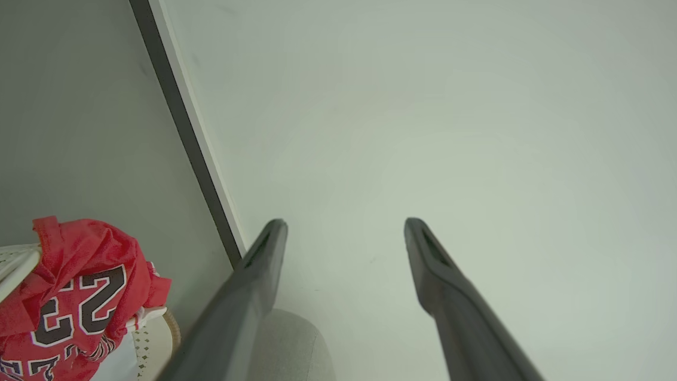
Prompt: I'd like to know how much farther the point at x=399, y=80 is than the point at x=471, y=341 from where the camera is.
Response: The point at x=399, y=80 is 0.517 meters farther back.

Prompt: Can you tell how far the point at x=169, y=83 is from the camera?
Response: Looks like 0.631 meters.

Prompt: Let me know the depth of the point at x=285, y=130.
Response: The point at x=285, y=130 sits about 0.660 meters away.

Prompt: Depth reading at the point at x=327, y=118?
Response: About 0.636 meters.

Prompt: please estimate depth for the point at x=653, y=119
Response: 0.547 meters from the camera.

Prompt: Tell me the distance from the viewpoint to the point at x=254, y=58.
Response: I'd say 0.592 meters.

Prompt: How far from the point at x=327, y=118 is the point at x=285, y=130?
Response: roughly 0.098 meters

